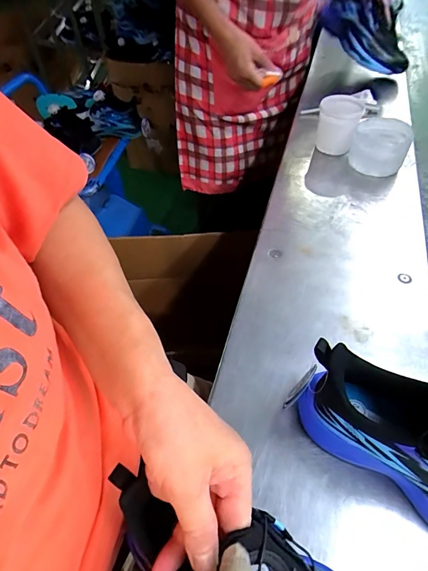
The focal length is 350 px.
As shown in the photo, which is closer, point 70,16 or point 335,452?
point 335,452

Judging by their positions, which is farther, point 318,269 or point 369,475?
point 318,269

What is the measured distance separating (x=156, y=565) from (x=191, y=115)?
881 millimetres

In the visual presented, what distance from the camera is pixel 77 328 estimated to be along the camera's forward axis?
0.838ft

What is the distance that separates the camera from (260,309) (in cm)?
44.9

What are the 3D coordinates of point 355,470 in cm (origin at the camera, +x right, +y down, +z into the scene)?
(13.3, 17.3, 33.0)

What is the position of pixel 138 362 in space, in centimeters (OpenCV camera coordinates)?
(-4.7, 4.8, 21.8)

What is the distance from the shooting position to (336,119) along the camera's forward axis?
63.5cm

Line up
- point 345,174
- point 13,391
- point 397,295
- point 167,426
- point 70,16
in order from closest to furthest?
point 13,391, point 167,426, point 397,295, point 345,174, point 70,16

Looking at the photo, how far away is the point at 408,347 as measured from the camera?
40.6 centimetres

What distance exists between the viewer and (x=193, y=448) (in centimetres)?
20.0

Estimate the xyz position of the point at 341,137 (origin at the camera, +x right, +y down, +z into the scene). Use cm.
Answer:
(23.6, -27.2, 64.9)

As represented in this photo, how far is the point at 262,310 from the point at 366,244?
19.5 cm

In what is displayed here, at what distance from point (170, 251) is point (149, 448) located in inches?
28.34

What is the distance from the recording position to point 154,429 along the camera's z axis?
0.661 ft

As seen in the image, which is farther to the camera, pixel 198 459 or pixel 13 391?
pixel 198 459

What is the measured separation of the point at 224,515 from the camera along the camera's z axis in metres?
0.218

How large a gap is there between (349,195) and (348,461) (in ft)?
1.376

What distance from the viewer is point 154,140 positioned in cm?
170.1

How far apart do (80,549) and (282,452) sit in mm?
191

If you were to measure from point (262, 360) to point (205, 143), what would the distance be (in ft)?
2.253

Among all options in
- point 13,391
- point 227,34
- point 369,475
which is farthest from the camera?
point 227,34

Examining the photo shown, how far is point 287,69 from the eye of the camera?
874mm
